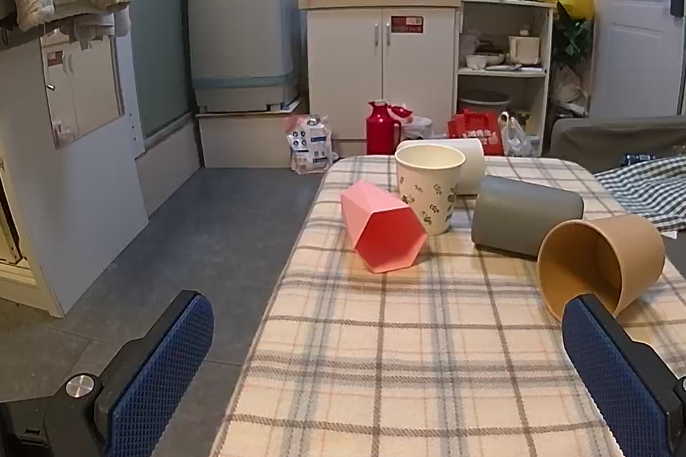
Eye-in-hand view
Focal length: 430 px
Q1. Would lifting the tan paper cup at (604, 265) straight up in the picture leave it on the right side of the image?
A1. Yes.

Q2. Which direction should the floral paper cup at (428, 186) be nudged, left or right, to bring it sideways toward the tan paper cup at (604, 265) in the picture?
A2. Right.

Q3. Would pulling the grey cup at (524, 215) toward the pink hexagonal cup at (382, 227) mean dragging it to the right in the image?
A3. No.

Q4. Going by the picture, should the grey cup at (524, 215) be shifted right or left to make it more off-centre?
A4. Right.

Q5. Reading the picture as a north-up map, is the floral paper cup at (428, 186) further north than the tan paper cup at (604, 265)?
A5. Yes.

